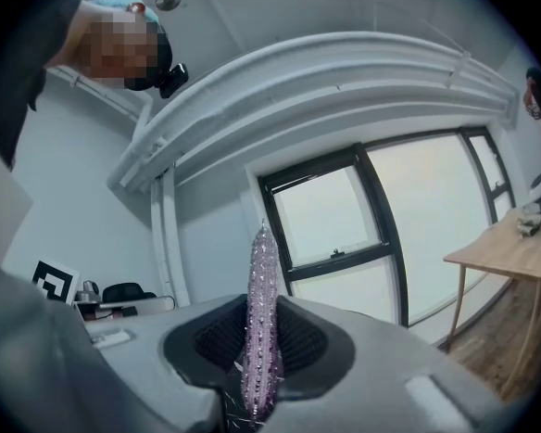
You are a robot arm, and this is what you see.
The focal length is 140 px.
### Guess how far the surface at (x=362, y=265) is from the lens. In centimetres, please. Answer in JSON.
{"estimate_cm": 99}

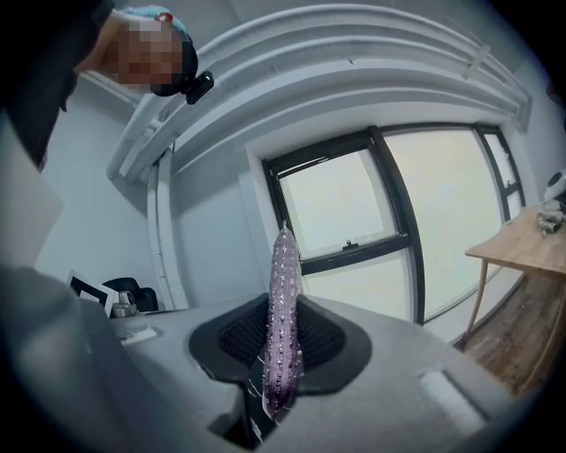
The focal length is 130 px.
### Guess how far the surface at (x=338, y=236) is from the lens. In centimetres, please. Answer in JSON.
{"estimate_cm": 95}

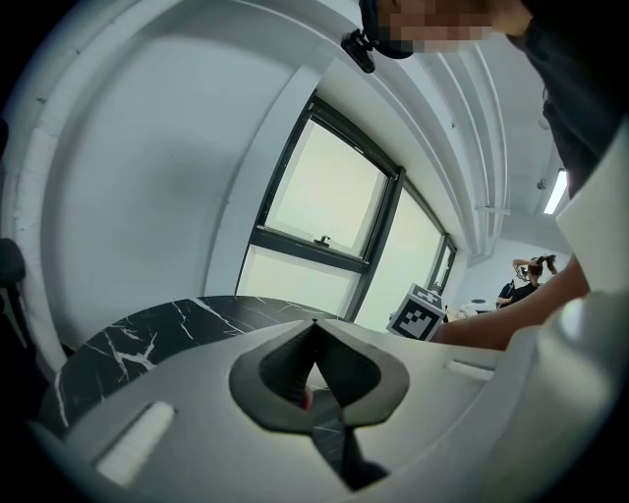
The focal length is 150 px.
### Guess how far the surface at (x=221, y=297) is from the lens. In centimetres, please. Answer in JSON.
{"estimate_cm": 40}

